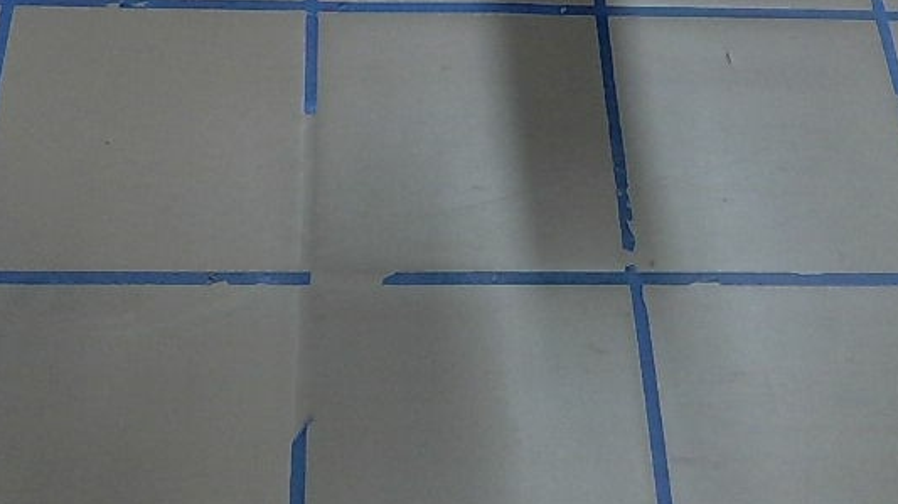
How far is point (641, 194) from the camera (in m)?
0.900
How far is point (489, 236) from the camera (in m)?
0.871
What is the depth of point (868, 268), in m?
0.873
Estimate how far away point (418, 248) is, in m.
0.867
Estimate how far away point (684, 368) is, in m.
0.831
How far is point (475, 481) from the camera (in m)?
0.788
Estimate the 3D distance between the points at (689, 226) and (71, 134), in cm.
47.7
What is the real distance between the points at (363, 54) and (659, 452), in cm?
37.5
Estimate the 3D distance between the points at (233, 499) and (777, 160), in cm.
47.9
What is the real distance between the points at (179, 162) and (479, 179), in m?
0.229
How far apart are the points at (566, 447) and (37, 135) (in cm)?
45.5
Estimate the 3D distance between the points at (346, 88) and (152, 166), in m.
0.162
